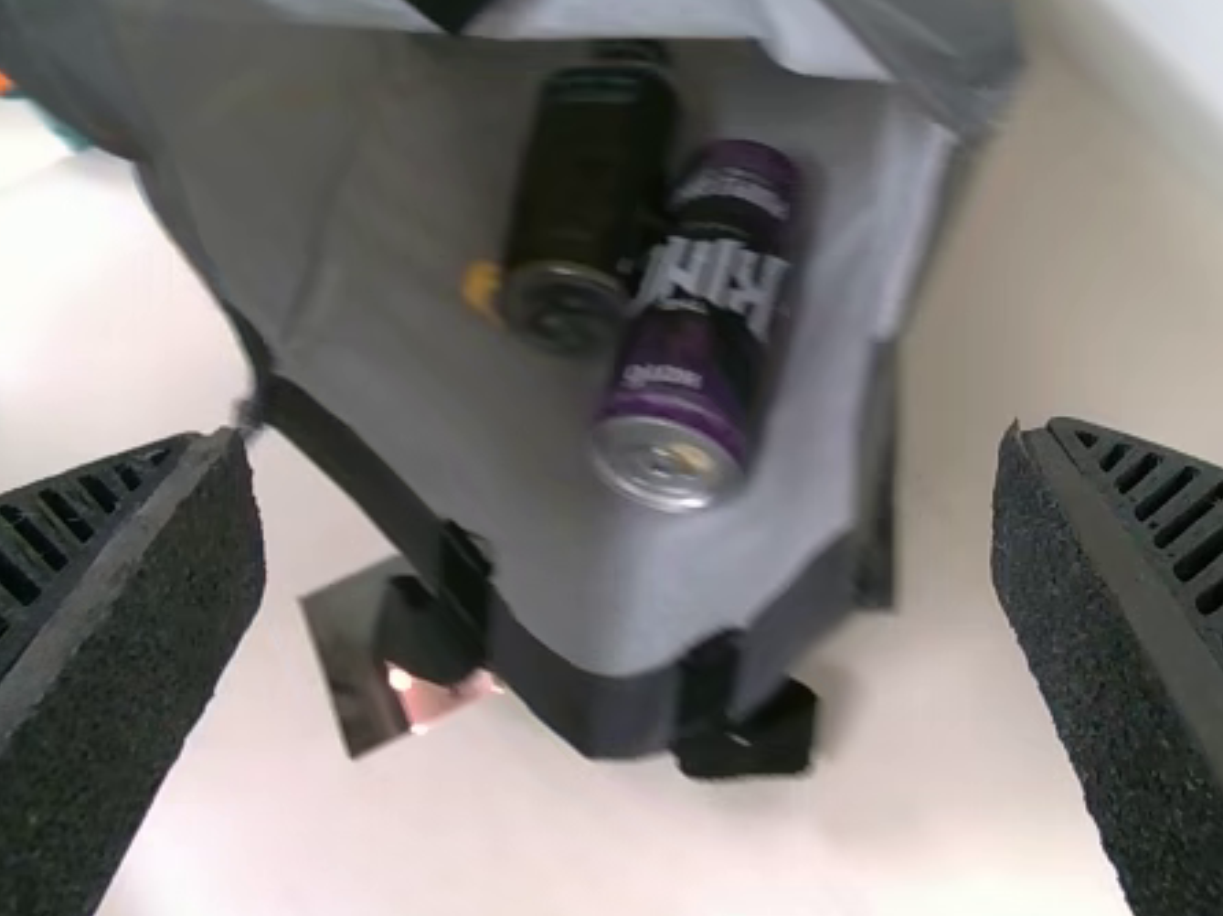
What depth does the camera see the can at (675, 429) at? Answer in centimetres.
37.1cm.

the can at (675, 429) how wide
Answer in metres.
0.054m.

